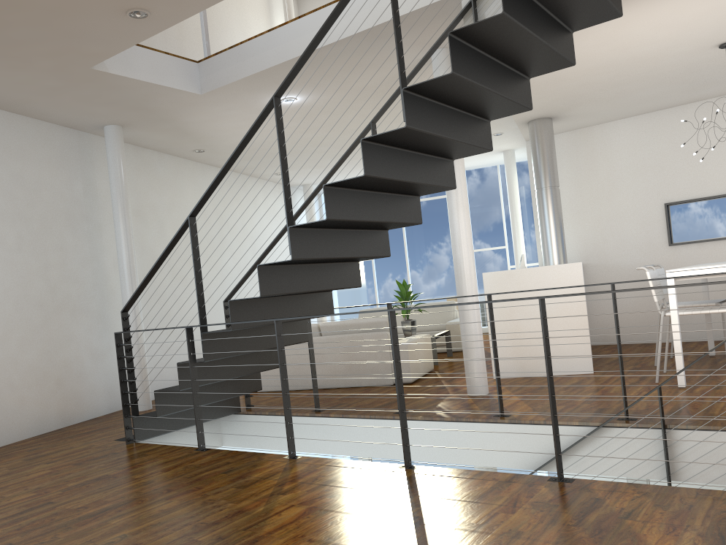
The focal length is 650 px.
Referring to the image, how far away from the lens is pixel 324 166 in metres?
8.18

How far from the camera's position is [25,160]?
4.92m

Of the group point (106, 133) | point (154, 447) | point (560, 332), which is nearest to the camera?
point (154, 447)

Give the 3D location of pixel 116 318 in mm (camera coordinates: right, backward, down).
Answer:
(-2158, -5647, 407)

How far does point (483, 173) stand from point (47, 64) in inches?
261

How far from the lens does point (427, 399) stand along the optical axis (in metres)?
4.51

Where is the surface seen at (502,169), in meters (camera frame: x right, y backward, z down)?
(2.02, -9.45, -1.49)

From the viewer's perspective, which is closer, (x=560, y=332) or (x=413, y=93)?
(x=413, y=93)

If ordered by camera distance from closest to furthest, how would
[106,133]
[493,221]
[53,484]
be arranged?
[53,484] → [106,133] → [493,221]

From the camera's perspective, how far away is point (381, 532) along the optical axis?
2.12 meters

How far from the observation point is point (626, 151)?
636 centimetres

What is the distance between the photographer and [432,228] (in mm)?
9797

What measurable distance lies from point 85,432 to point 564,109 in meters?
4.72

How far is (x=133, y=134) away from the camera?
18.9 feet

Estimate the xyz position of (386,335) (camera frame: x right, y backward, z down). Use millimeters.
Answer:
(196, -5323, 521)

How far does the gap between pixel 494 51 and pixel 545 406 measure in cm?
206

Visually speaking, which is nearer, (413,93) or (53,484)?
(413,93)

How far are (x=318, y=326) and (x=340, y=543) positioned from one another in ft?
11.8

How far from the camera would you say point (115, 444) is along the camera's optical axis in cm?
407

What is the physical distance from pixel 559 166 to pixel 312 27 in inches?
136

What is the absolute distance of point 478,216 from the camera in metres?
9.57

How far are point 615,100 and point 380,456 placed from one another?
369 cm

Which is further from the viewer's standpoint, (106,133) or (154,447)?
(106,133)
